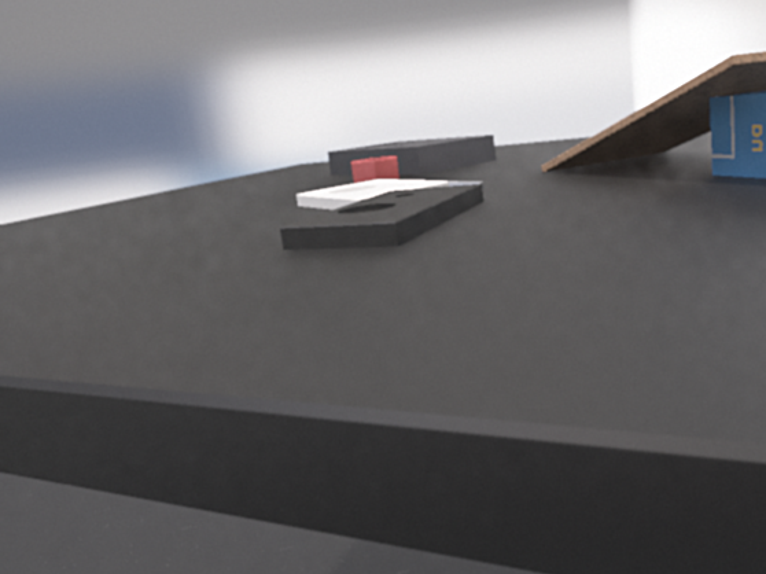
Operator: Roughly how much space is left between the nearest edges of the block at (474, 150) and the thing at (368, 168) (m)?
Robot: 0.026 m
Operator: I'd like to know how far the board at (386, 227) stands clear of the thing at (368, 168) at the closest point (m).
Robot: 0.149 m
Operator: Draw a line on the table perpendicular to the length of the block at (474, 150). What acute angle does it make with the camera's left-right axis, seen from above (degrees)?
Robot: 32°
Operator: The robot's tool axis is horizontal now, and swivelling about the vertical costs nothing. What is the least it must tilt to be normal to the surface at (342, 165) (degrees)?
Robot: 0°
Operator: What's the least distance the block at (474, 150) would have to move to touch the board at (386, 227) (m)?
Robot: 0.200 m
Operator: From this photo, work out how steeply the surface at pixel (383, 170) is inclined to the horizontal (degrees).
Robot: 90°
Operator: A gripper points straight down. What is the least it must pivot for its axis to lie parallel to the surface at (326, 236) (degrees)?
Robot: 0°
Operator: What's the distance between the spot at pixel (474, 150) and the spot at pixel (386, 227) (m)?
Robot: 0.375 m
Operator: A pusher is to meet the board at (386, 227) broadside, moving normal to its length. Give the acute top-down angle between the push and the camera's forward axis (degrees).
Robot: 62°
